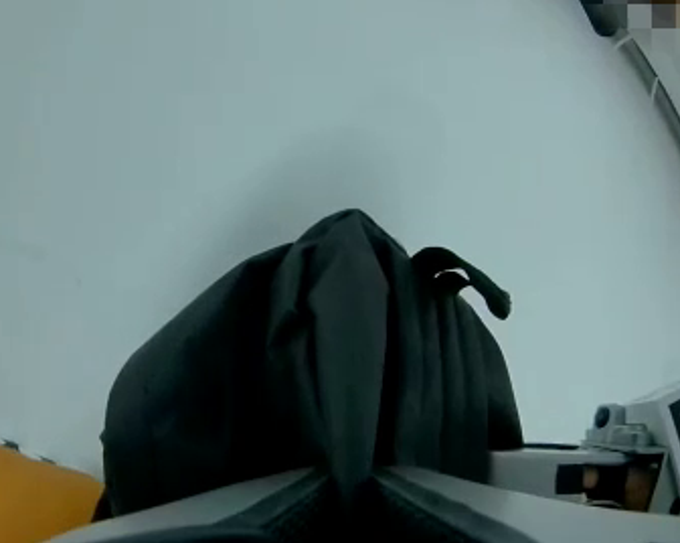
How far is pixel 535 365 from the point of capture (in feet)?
2.000

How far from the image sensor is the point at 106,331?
1.159 ft

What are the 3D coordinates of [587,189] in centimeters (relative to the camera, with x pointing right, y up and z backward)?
(74.1, 27.1, -77.2)

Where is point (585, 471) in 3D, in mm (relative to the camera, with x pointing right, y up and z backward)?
(160, -122, -137)

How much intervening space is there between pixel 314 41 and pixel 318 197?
1.034 feet

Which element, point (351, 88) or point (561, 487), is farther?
point (351, 88)

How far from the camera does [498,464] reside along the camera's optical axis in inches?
6.09

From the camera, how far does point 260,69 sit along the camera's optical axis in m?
0.471

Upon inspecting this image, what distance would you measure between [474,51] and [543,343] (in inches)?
28.98

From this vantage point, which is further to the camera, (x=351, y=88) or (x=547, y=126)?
(x=547, y=126)

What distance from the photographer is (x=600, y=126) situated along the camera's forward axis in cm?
86.1

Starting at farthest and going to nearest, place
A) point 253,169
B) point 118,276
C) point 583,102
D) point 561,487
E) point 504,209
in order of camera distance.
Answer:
point 583,102 > point 504,209 > point 253,169 > point 118,276 > point 561,487

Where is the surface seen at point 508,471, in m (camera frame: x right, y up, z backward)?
(0.108, -0.123, -0.152)

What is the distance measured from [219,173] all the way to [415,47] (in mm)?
511

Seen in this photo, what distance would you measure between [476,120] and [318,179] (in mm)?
414

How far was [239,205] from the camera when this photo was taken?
0.438 meters

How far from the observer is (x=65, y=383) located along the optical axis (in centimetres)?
31.8

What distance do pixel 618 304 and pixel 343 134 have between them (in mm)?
985

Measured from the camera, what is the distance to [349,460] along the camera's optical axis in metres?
0.097

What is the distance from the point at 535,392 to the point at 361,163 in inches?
24.90

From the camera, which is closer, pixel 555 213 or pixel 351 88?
pixel 351 88

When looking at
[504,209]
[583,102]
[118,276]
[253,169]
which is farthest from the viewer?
[583,102]

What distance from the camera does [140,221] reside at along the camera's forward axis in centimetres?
38.6
